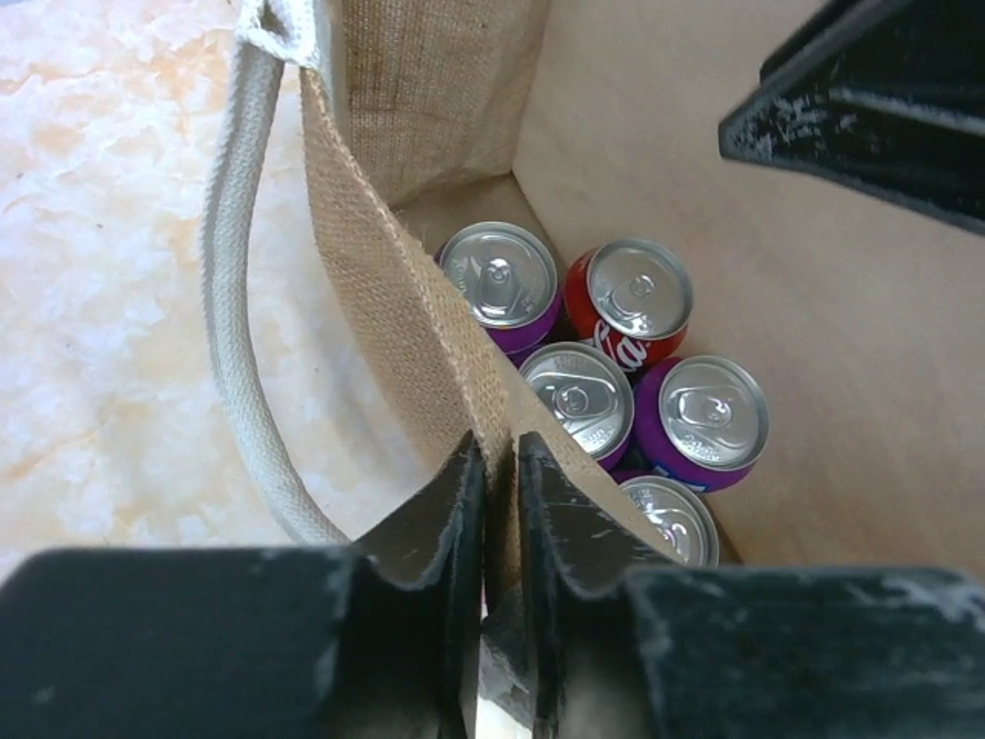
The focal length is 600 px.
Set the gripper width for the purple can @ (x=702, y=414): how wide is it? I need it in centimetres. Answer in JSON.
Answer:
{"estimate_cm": 6.1}
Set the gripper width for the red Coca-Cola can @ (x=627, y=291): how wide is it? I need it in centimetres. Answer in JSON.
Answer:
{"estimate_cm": 6.0}
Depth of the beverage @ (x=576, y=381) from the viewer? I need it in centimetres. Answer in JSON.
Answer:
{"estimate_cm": 25.9}
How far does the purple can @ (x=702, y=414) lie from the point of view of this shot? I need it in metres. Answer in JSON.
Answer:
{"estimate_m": 0.265}
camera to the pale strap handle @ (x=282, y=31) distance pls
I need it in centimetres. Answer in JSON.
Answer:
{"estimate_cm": 12.5}
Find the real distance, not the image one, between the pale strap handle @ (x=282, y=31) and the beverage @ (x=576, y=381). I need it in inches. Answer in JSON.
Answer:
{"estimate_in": 6.8}
